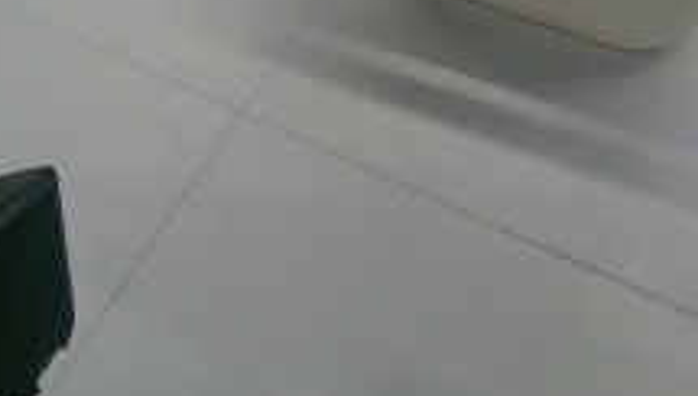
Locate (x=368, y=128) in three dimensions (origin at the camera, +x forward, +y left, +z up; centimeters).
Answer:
(19.0, -0.5, 1.9)

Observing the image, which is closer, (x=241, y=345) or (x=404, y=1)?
(x=241, y=345)

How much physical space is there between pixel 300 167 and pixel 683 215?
0.318ft

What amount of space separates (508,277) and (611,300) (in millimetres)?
24

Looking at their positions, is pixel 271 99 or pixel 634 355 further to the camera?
pixel 271 99

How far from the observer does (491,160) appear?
18.3cm

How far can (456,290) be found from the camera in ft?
0.560

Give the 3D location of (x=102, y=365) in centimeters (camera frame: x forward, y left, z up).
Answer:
(17.1, 5.9, -4.0)

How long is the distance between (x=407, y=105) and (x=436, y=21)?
2.9 cm

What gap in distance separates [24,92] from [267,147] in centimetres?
7.6

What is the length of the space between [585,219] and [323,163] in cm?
6.8

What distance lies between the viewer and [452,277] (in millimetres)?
172

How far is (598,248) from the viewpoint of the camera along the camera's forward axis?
0.172m

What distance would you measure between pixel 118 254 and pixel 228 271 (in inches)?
1.16

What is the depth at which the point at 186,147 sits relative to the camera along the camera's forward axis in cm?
19.2

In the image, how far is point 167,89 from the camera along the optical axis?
200mm

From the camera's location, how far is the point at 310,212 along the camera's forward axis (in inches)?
7.15

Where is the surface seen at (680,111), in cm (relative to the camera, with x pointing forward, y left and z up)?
(18.5, -8.7, 2.3)

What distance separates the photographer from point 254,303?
173 millimetres

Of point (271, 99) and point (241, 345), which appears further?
point (271, 99)

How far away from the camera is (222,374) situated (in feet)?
0.550
